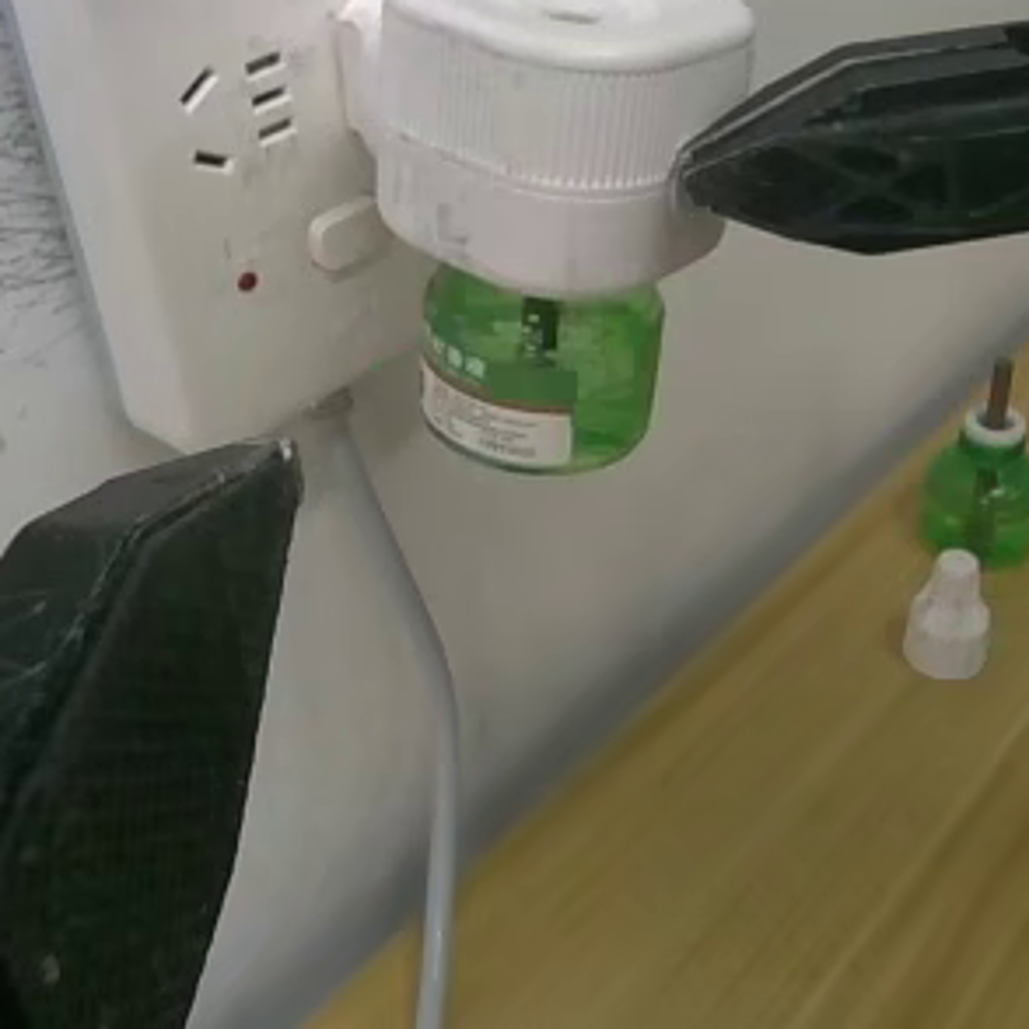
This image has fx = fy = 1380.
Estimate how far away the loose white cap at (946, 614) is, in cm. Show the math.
Real span ≈ 3.6 cm
Endpoints: (946, 551), (946, 680)
Span in the image = 680 − 551 = 129 px
Depth = focal length × real span ÷ span in the image = 1380 × 3.6 ÷ 129 = 38.5 cm
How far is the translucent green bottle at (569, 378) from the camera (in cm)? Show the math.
Real span ≈ 3.7 cm
Endpoints: (425, 363), (654, 387)
Span in the image = √((654 − 425)² + (387 − 363)²) = 230 px
Depth = focal length × real span ÷ span in the image = 1380 × 3.7 ÷ 230 = 22.2 cm
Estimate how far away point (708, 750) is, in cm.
36.8
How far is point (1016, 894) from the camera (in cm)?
33.0
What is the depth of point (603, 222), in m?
0.19
